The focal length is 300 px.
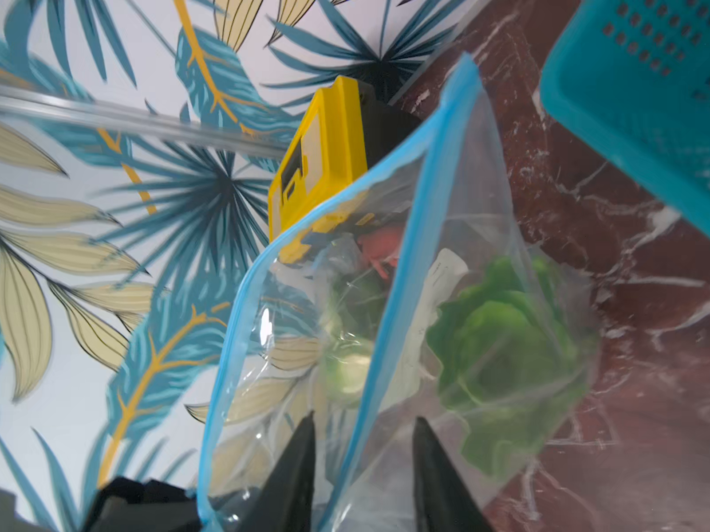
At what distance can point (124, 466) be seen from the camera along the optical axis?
53.5 centimetres

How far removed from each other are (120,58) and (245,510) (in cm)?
63.3

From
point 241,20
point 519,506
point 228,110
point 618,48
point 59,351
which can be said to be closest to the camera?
point 618,48

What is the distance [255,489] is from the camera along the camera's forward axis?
153mm

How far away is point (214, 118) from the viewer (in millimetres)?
642

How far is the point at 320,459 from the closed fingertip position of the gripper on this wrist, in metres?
0.056

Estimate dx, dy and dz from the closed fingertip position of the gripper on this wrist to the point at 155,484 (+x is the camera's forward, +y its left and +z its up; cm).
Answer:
(10.0, 13.0, -8.1)

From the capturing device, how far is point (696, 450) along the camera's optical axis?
221 mm

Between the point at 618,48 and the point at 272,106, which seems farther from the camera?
the point at 272,106

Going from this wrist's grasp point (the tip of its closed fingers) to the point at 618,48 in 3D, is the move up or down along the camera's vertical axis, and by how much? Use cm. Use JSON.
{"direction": "up", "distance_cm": 19.4}

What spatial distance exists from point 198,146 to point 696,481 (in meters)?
0.856

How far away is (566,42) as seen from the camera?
0.204 meters

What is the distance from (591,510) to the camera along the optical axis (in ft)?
0.915

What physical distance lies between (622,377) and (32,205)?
33.76 inches

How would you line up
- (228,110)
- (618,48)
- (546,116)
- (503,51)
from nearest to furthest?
(618,48)
(546,116)
(503,51)
(228,110)

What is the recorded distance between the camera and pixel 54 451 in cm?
49.7

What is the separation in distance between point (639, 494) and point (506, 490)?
0.140 m

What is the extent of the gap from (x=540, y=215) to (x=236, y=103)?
1.892 ft

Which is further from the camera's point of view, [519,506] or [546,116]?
[519,506]

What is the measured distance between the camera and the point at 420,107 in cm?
49.8

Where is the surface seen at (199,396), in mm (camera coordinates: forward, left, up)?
(604, 307, -241)

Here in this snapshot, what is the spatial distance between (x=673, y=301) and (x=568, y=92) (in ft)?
0.575

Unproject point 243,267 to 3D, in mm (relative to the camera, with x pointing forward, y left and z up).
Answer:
(679, 249, -3)

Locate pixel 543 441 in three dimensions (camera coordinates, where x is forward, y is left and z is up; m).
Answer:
(0.317, -0.202, -0.174)

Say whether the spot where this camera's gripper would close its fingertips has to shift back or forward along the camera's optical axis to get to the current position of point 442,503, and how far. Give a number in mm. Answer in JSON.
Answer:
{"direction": "back", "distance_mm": 33}

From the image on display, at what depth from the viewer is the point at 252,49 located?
48.4cm

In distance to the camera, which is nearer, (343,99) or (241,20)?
(343,99)
